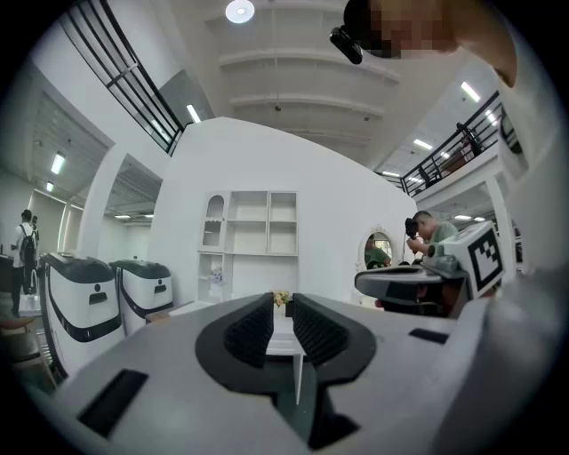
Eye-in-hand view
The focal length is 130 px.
How much extra distance from the camera does point (294, 105) have compared with point (324, 155), in meters? Tell me briefly. -> Point (294, 105) is farther by 1.6 m.
Depth to point (177, 281), please. Measure in meters. Tell me briefly. -> Roughly 1.4 m.
So how far away from us is point (348, 177) in this picture, in meters? Tell me briefly. -> That's 1.6 m.
Distance from point (300, 285) to point (324, 155), in meters? Tell me briefly. -> Close to 1.7 m.
